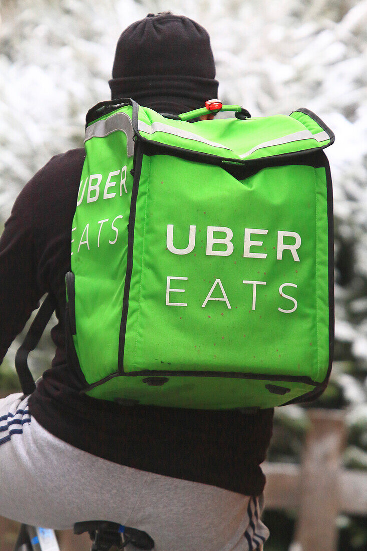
Q1. Which object is physically larger, the backpack lid or the reflective silver strip at (x=176, y=132)?
A1. the backpack lid

Q2. Give me the depth of the green delivery backpack.
A2. 1.66 m

Q3. need width of the black knit beanie
A3. 0.21 m

Q4. nearer the camera? the reflective silver strip at (x=176, y=132) or the black knit beanie
A4. the reflective silver strip

Q5. Not the pixel distance, the real one: how far is the reflective silver strip at (x=176, y=132) from the green delivery backpack at (x=203, y=258)?
A5. 0.23 m

